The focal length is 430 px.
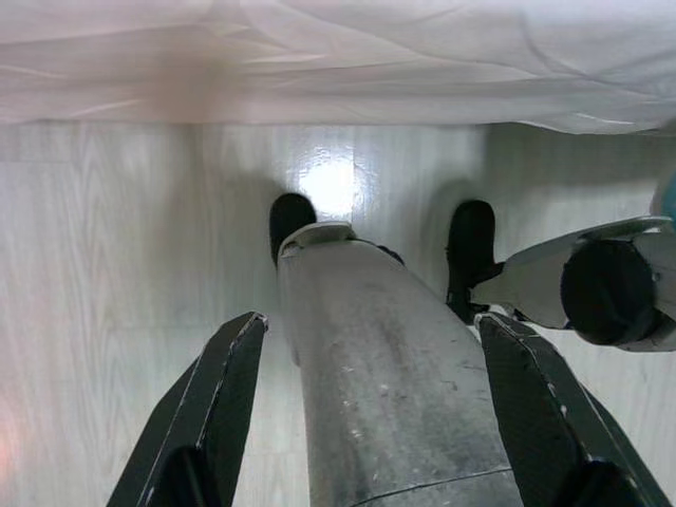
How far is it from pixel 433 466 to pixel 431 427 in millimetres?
12

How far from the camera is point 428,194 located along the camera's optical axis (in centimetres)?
63.7

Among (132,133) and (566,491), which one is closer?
(566,491)

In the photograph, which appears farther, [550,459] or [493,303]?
[493,303]

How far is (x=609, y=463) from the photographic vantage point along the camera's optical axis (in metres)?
0.066

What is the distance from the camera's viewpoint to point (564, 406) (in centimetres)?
7.5

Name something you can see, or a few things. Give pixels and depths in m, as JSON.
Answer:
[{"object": "pale wood floor", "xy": [96, 264], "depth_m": 0.601}]

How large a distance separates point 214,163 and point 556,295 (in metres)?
0.457

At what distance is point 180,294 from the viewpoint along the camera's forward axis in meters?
0.618

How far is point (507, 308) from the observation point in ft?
1.685

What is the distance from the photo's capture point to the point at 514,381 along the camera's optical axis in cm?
9.0

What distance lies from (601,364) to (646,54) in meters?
0.634

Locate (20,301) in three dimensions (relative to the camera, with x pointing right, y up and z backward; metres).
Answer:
(-0.443, -0.069, -0.596)

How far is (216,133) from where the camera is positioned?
0.591 m

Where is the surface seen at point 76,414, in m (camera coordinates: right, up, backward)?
(-0.397, -0.247, -0.648)

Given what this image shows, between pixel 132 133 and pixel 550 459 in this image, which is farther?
pixel 132 133

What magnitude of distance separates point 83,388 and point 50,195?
0.287m

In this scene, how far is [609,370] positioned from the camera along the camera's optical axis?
0.743 meters
